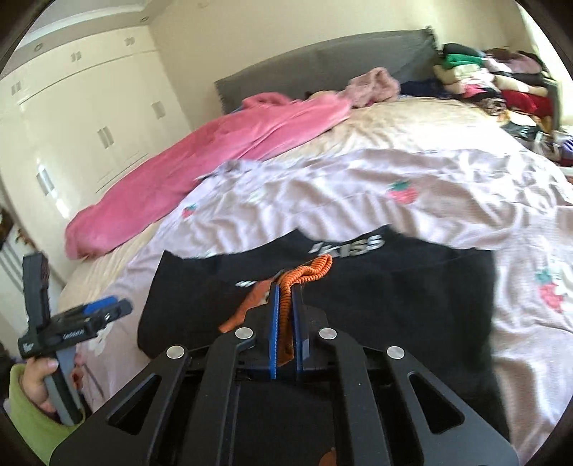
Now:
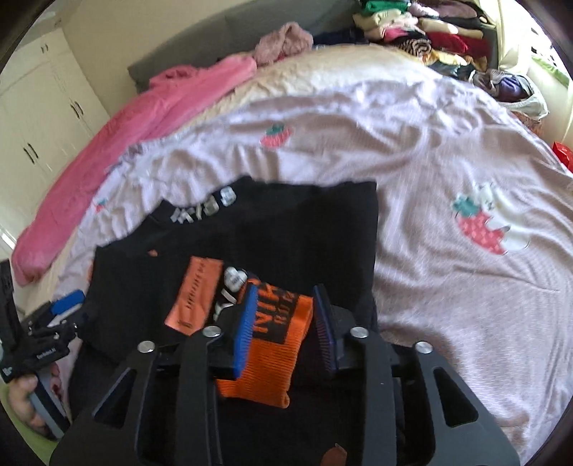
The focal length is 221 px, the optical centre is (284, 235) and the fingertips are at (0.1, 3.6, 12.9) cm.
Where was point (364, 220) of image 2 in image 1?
[487, 281]
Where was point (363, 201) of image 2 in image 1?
[487, 265]
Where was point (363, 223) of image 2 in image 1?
[487, 283]
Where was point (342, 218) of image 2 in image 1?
[475, 278]
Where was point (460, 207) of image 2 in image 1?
[540, 276]
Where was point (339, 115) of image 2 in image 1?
[456, 184]
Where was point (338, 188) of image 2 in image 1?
[471, 253]
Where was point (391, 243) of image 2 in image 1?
[500, 301]
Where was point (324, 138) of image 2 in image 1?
[447, 204]
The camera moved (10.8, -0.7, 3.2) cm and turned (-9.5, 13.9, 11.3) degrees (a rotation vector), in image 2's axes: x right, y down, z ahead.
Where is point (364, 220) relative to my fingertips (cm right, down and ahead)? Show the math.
Same point in image 1: (487, 281)
Lens distortion: too large to triangulate
Depth by eye ≈ 16.4 cm
Right of the camera ≈ 6.2 cm
Down from the camera ≈ -1.1 cm
Offset = (right, down, depth) - fingertips = (6.2, -1.1, 16.4) - (0.1, 3.6, 12.9) = (6.1, -4.7, 3.5) cm
Between the fingers? no
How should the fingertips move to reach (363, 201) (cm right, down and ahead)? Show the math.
Same point in image 1: (487, 265)
Lens distortion: too large to triangulate
Depth by eye ≈ 17.3 cm
Right of the camera ≈ 6.5 cm
Down from the camera ≈ -2.8 cm
Offset = (right, down, depth) - fingertips = (6.5, -2.8, 17.3) - (0.1, 3.6, 12.9) = (6.4, -6.4, 4.4) cm
Between the fingers? no
